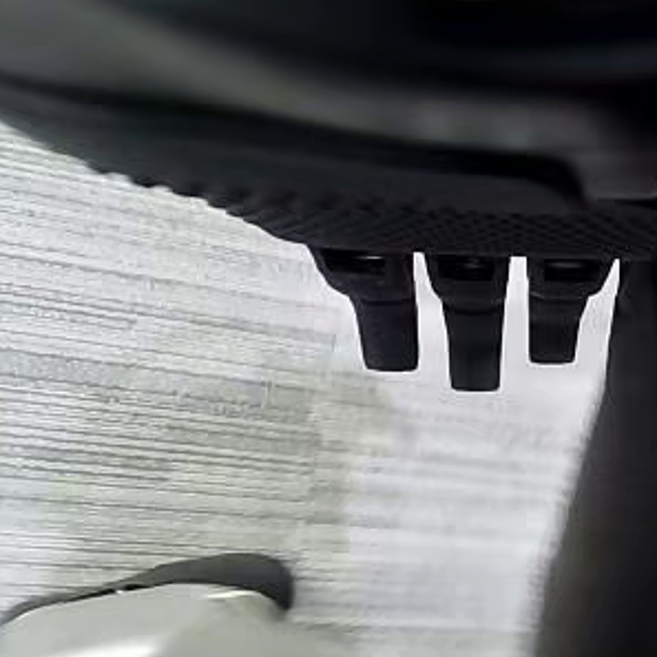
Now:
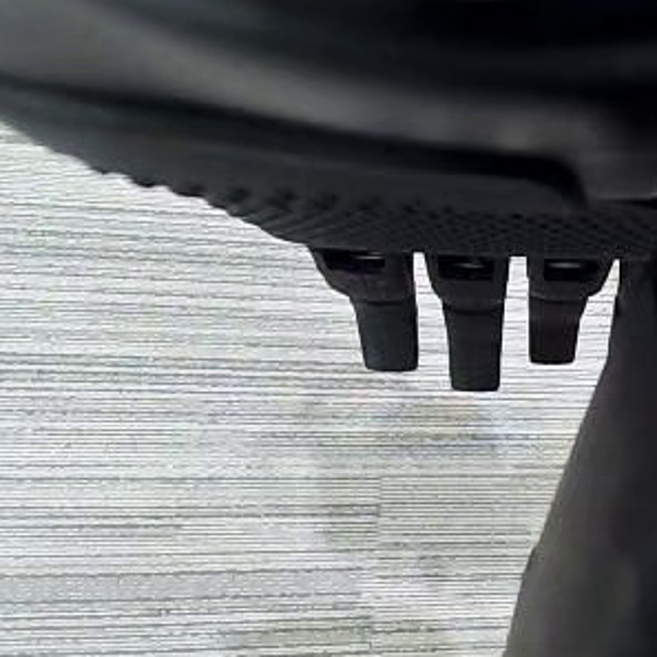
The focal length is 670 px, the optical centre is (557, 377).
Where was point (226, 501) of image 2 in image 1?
[179, 312]
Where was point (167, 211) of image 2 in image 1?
hidden
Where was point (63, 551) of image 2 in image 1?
[1, 336]
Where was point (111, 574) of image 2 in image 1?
[53, 364]
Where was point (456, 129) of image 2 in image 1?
on the gripper
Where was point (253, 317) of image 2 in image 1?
hidden
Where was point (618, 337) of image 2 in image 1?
on the gripper
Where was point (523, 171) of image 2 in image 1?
on the gripper
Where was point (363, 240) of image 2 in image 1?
on the gripper
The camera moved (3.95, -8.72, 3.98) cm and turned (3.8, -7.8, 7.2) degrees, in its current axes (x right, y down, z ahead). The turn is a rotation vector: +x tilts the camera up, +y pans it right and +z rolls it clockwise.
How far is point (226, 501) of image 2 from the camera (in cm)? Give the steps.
In image 1: (179, 312)
Lens distortion: small
Corrected for the turn = (179, 312) rotated by (-3.8, 7.8, -7.2) degrees = (290, 398)
Shift in y = 398 - 501 = -103 px
Pixels from centre = 398 - 377 = 21 px
Depth = (focal length × move down - pixels from centre × move ahead) / shift = (670 × (-8.72) - 21 × 3.98) / (-103) = (-5842.4 - 83.58) / (-103) = -5925.98 / (-103) = 57.5 cm
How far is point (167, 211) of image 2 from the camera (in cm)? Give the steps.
In image 1: hidden, so can't triangulate
Depth ≈ 65.5 cm
